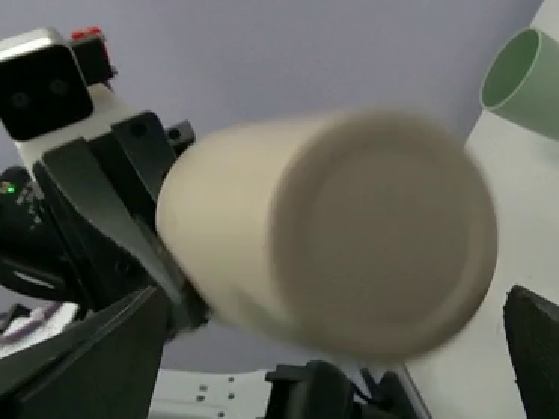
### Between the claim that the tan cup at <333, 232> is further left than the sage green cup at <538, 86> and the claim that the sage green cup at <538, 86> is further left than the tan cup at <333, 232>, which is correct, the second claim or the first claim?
the first claim

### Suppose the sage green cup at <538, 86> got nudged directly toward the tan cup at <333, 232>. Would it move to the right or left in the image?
left

